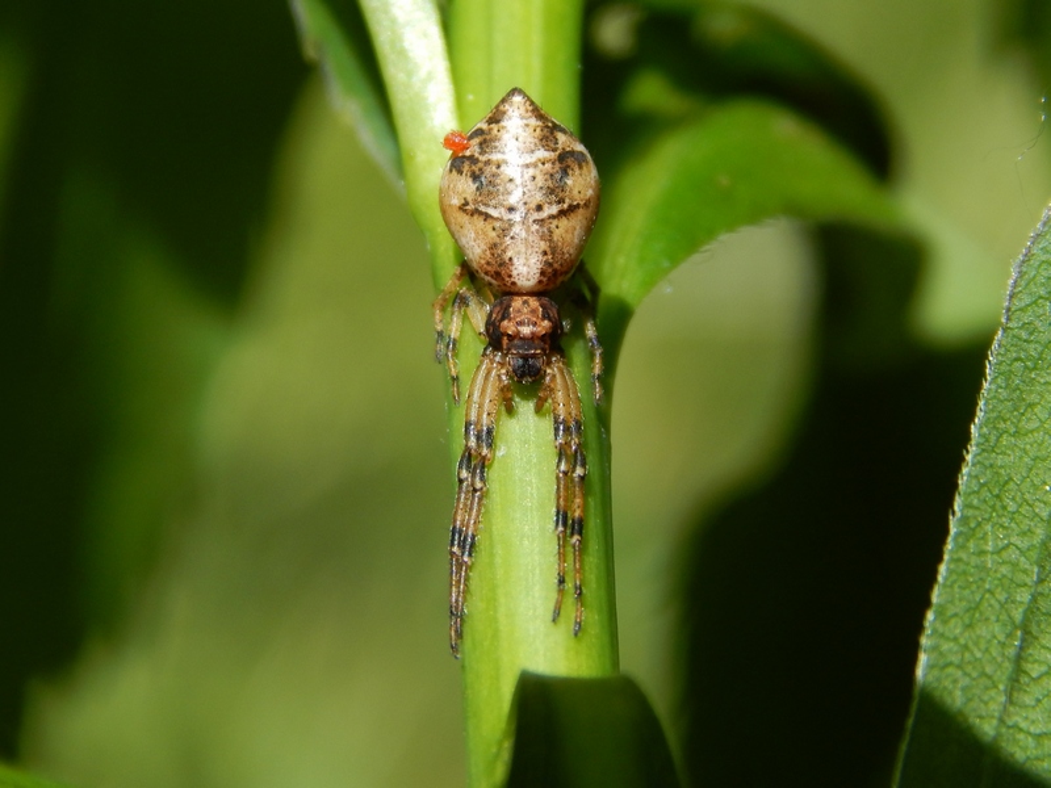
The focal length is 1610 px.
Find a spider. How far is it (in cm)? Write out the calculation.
Position in the image: (516, 313)
Edge pixels: (457, 656), (516, 88)
Size in pixels = √((516 - 457)² + (656 - 88)²) = 571 px
True size ≈ 1.2 cm
Depth = focal length · true size / size in pixels = 1610 · 1.2 / 571 = 3.4 cm
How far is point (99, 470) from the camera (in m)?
0.04
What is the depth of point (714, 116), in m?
0.04
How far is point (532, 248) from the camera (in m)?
0.03
